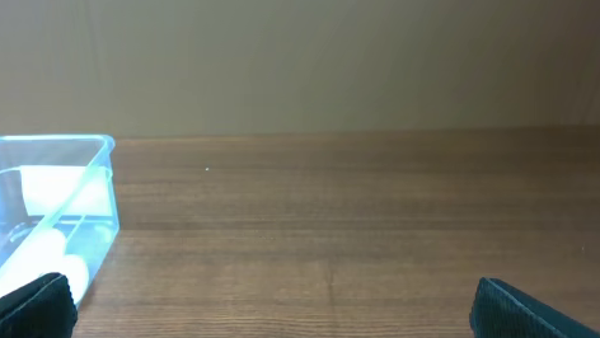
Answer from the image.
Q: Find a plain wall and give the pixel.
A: (276, 20)
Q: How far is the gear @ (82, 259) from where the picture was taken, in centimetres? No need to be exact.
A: Not in the image.
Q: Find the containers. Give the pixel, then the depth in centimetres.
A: (60, 153), 38 centimetres
